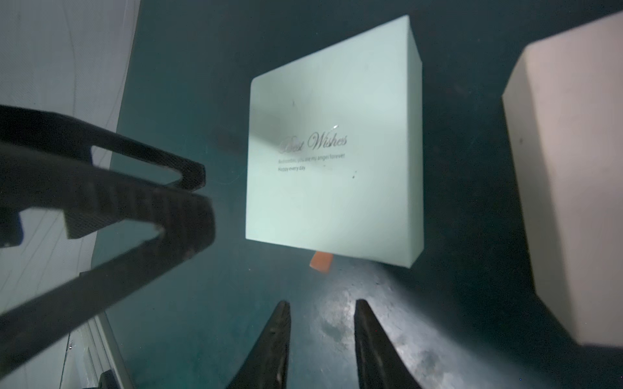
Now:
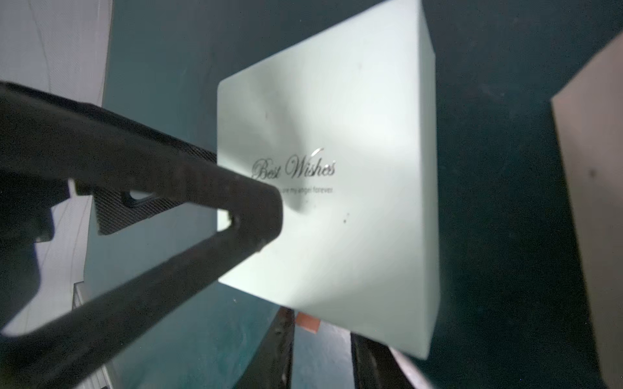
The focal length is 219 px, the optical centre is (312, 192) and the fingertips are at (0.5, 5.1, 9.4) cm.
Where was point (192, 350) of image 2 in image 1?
[205, 321]
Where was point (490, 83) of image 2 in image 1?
[461, 84]
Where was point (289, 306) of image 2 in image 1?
[308, 247]
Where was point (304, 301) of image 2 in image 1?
[320, 241]
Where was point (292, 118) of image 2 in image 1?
[313, 107]
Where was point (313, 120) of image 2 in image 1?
[330, 105]
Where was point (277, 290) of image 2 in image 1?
[298, 237]
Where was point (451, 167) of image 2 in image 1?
[433, 147]
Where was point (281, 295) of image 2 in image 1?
[302, 239]
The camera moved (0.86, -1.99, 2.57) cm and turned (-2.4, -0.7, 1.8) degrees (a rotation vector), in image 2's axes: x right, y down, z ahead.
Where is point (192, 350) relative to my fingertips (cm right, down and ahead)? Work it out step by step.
Same point in image 1: (205, 321)
Lens distortion: small
With the camera's turn undone = (205, 321) rotated by (2.4, 0.7, -1.8) degrees = (215, 311)
Disparity in y = 311 − 350 = -39 px
Pixels from centre = 311 − 192 = 119 px
Depth = (focal length × move down − pixels from centre × move ahead) / disparity = (219 × (-1.99) − 119 × 2.57) / (-39) = (-435.81 − 305.83) / (-39) = -741.64 / (-39) = 19.0 cm
Right of the camera ≈ -10.4 cm
Down from the camera ≈ 12.9 cm
Offset = (right, down, depth) − fingertips = (-10.4, 12.9, 19.0) − (0.5, 5.1, 9.4) = (-10.9, 7.8, 9.6) cm
Between the fingers? no
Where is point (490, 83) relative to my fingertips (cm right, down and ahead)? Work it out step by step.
Same point in image 1: (461, 84)
Lens distortion: small
With the camera's turn undone = (461, 84) rotated by (2.4, 0.7, -1.8) degrees = (465, 66)
Disparity in x = 465 − 490 = -25 px
Pixels from centre = 465 − 312 = 153 px
Depth = (focal length × move right − pixels from centre × move ahead) / disparity = (219 × 0.86 − 153 × 2.57) / (-25) = (188.34 − 393.21) / (-25) = -204.87 / (-25) = 8.2 cm
Right of the camera ≈ 6.7 cm
Down from the camera ≈ -3.8 cm
Offset = (right, down, depth) − fingertips = (6.7, -3.8, 8.2) − (0.5, 5.1, 9.4) = (6.2, -8.9, -1.2) cm
Between the fingers? no
